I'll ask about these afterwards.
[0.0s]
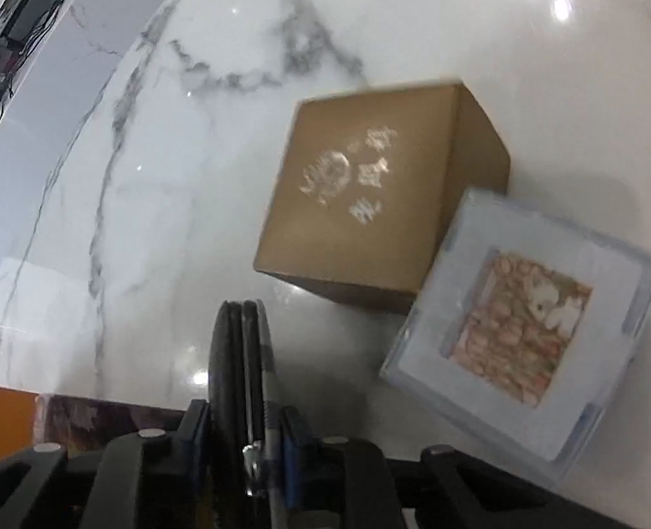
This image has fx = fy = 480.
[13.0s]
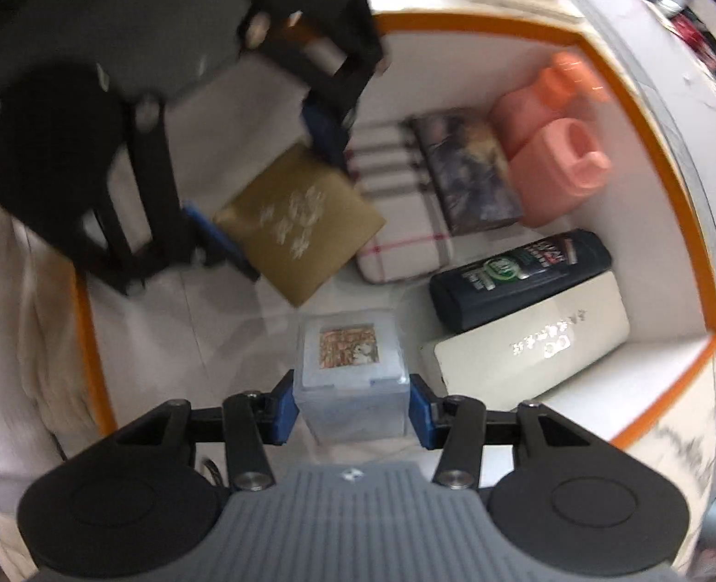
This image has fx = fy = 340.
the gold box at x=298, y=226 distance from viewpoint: 155 mm.
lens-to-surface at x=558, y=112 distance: 178 mm.
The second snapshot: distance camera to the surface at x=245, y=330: 207 mm.
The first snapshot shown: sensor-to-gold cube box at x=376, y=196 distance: 121 mm.
